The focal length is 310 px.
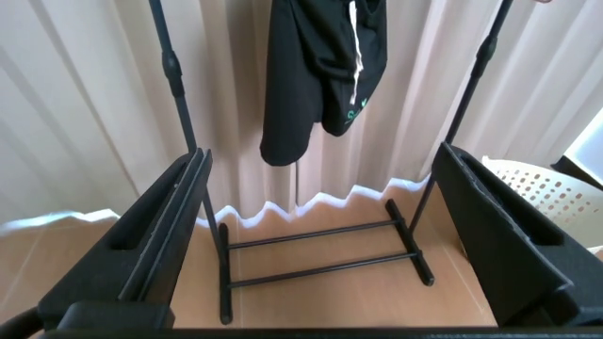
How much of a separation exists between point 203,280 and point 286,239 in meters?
0.362

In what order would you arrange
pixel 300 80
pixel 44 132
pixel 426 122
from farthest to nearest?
pixel 426 122 > pixel 44 132 > pixel 300 80

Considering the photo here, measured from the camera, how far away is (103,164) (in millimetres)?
1151

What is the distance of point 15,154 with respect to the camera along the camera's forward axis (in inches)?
42.38

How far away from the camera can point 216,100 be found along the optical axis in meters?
0.991

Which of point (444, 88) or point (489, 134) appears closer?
point (444, 88)

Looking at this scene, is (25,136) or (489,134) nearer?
(25,136)

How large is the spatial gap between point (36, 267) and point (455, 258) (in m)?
1.686

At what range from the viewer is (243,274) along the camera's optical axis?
1194mm

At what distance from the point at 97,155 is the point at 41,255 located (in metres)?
0.546

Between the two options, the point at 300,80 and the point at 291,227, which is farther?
the point at 291,227

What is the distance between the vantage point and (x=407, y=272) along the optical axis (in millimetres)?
1198

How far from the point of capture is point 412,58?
1013 mm

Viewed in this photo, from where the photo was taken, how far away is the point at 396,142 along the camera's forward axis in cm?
126.0

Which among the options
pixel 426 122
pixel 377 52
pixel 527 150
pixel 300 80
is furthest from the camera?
pixel 527 150

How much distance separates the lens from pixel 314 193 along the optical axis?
4.766 ft

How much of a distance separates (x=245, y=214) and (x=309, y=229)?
0.288 meters

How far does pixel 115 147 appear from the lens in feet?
3.488

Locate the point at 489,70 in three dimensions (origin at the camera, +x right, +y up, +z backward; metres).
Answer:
(0.712, 0.362, -1.136)

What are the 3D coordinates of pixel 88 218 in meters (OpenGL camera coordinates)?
(-0.926, -0.227, -1.366)

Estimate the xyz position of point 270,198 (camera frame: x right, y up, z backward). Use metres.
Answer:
(-0.120, -0.136, -1.410)

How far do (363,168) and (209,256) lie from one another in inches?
30.11

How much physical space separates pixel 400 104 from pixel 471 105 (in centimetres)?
34.6
